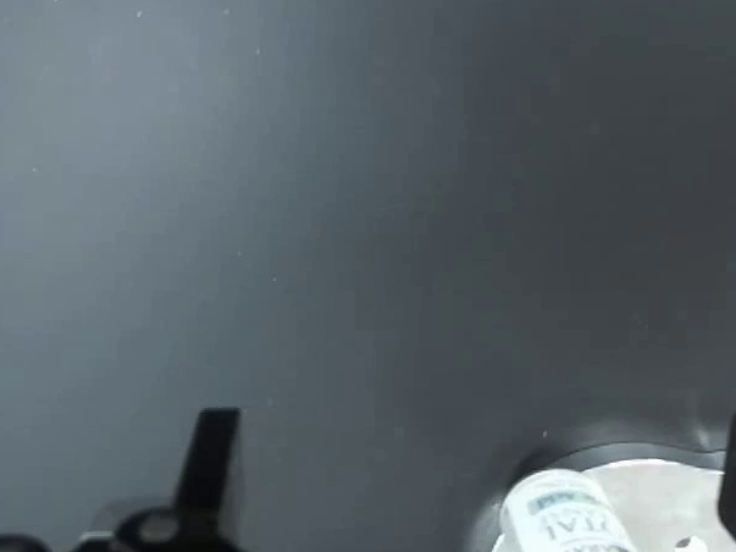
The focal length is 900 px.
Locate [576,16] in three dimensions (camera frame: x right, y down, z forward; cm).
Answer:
(8.5, -10.6, 38.3)

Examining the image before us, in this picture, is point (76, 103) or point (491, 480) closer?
point (76, 103)

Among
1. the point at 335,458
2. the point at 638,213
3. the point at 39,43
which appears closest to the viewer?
the point at 39,43

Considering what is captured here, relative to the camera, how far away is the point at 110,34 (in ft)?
1.236

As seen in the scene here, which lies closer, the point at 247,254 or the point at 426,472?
the point at 247,254

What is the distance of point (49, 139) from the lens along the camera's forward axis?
0.387 metres

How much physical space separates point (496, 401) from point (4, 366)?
23.4 centimetres

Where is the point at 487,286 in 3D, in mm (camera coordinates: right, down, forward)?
(54, 5, 411)

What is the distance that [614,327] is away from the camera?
0.418 m

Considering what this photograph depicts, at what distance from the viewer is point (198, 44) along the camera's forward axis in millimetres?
379

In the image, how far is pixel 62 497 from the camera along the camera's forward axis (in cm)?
43.2

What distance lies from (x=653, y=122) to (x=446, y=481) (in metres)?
0.190

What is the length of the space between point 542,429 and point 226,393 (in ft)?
0.500

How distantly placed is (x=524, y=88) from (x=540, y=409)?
0.487ft

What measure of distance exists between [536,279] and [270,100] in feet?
0.467

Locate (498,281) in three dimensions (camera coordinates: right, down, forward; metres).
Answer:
(0.059, 0.003, 0.410)

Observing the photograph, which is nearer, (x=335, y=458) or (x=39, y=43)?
(x=39, y=43)

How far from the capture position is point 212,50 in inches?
14.97

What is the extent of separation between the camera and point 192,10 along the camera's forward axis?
0.376m

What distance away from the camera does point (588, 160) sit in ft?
1.306

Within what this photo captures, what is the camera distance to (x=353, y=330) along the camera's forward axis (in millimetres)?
414

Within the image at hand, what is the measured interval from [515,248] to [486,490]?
12.2cm

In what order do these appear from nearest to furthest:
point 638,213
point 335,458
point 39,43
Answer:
point 39,43 < point 638,213 < point 335,458
